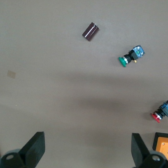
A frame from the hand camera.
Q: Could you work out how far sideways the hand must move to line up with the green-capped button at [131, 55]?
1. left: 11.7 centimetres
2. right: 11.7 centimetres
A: 2
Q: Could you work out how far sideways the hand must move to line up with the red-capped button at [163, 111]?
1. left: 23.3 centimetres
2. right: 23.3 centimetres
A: 2
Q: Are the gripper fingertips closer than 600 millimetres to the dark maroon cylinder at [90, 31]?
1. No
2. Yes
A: 2
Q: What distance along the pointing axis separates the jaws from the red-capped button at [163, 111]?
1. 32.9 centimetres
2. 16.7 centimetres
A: 1
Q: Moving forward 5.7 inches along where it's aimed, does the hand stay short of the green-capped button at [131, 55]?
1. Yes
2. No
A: 1
